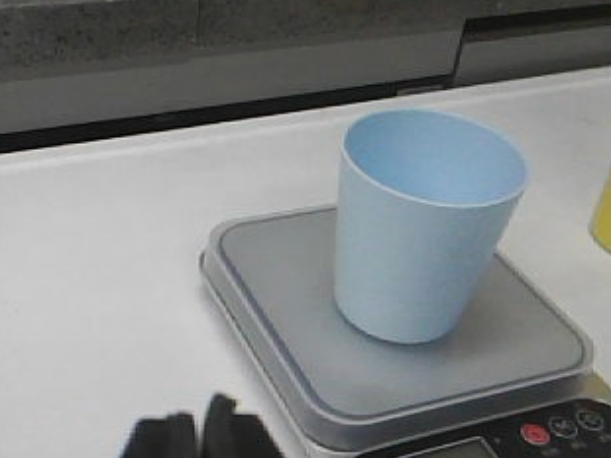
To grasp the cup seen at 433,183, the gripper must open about 6 cm.
